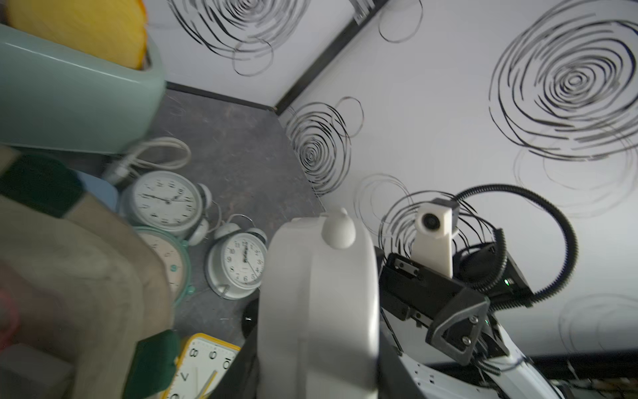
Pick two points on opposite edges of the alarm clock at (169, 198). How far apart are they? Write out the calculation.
Physical size: about 9.7 cm
Opposite edges: (159, 228), (179, 174)
Size in the image = sqrt((179 - 159)^2 + (228 - 174)^2) = 58 px
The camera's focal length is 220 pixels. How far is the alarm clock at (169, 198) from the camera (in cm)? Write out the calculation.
Depth = focal length * physical size / size in the image = 220 * 9.7 / 58 = 36.8 cm
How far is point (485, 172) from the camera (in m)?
0.582
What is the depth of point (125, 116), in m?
0.318
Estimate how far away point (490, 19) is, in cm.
53.6
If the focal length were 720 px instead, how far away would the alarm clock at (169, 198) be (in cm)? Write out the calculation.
Depth = focal length * physical size / size in the image = 720 * 9.7 / 58 = 120.4 cm
